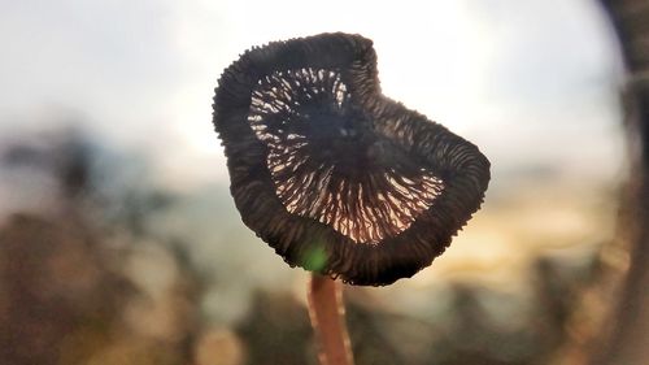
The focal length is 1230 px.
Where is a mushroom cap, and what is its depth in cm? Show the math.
Pixel: (340, 163)
Endpoints: (226, 69), (447, 246)
Span in the image = √((447 - 226)² + (246 - 69)²) = 283 px
Physical span ≈ 2.4 cm
Distance = focal length × physical span / span in the image = 1230 × 2.4 / 283 = 10.4 cm
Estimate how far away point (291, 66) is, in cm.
10.6
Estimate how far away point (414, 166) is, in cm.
10.6
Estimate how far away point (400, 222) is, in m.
0.10
